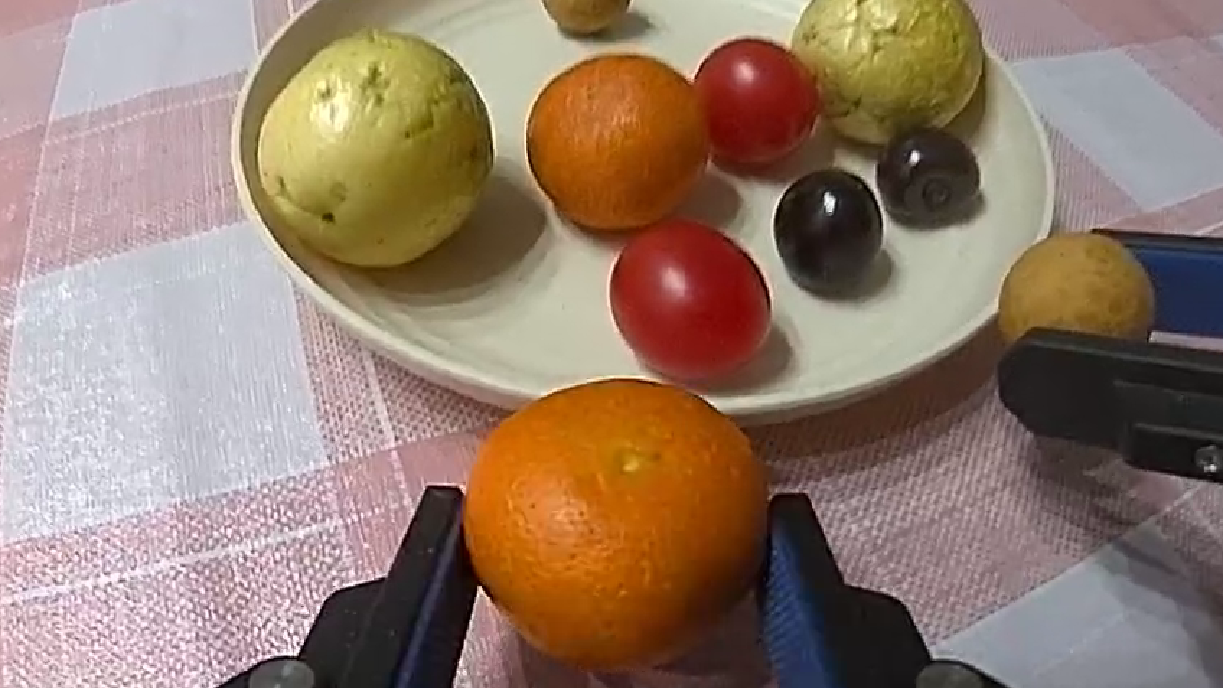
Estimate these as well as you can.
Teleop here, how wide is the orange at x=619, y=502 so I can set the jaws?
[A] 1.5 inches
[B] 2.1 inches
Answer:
[A]
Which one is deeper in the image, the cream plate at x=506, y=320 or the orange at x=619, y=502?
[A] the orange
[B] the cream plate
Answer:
[B]
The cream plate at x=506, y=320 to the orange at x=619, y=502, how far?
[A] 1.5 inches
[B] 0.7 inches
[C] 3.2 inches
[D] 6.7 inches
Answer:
[C]
